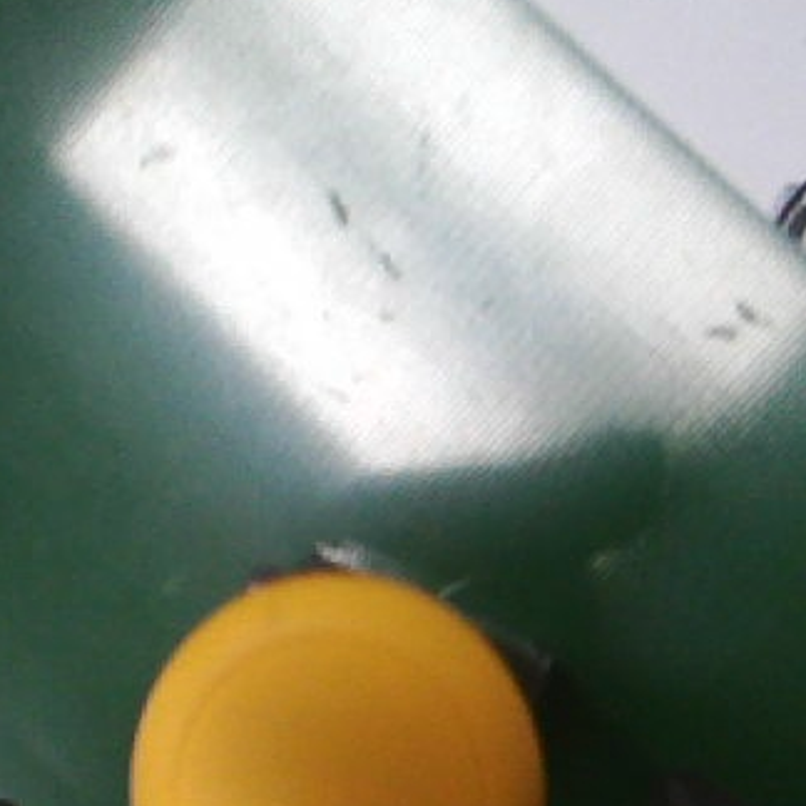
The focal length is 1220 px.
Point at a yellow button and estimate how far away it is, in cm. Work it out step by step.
Position in the image: (339, 789)
Edges: (133, 791), (543, 791)
Apparent size = 543 - 133 = 410 px
Real size ≈ 3.7 cm
Distance from the camera = focal length · real size / apparent size = 1220 · 3.7 / 410 = 11.0 cm
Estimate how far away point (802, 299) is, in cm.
17.5
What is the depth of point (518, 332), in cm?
18.0
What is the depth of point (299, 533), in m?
0.19
